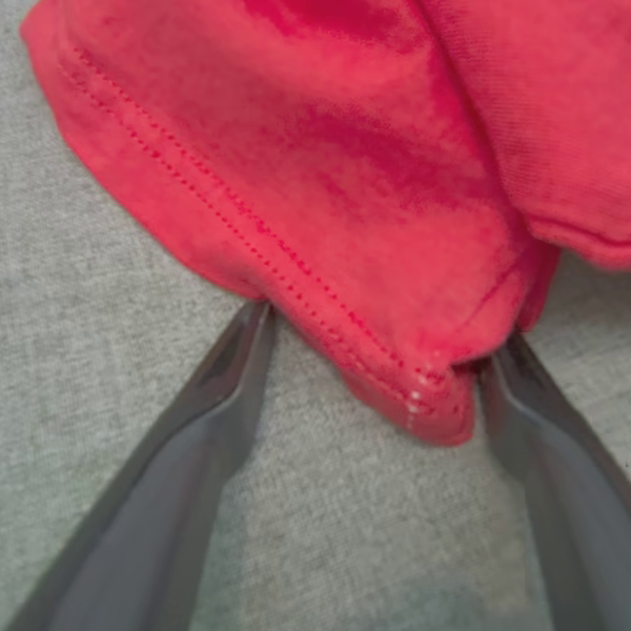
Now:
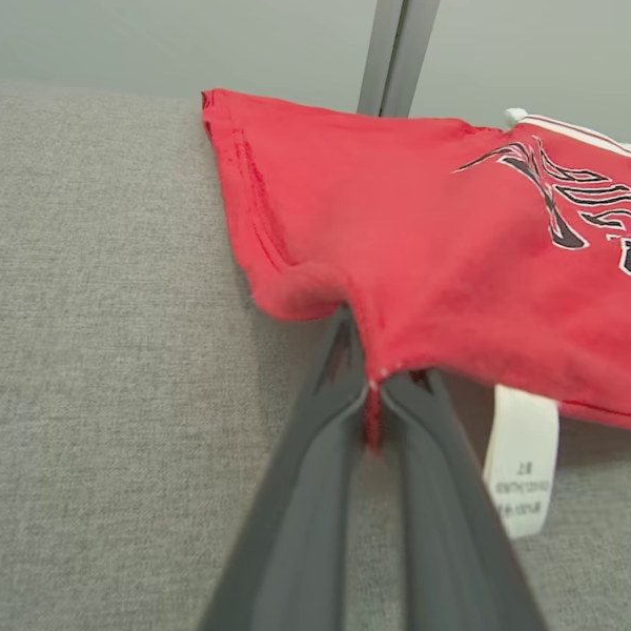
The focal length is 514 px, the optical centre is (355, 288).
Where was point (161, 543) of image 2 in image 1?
out of view
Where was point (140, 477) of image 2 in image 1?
out of view
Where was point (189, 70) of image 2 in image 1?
out of view
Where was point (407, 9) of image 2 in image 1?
out of view
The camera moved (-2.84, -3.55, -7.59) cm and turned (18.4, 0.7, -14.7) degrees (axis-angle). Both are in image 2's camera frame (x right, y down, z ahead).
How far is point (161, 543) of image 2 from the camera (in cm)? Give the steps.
Match in image 1: out of view, so can't triangulate
Estimated depth ≈ 14.3 cm
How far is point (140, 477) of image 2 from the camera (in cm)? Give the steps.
Match in image 1: out of view, so can't triangulate
Estimated depth ≈ 15.4 cm
